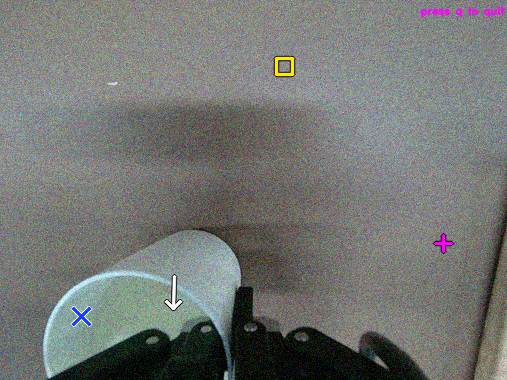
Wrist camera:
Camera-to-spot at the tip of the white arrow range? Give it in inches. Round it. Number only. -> 8
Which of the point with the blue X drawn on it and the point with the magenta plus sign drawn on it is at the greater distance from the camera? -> point with the magenta plus sign drawn on it
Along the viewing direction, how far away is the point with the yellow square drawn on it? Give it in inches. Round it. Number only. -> 6
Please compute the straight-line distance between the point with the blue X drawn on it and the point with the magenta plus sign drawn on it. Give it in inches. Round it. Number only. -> 8
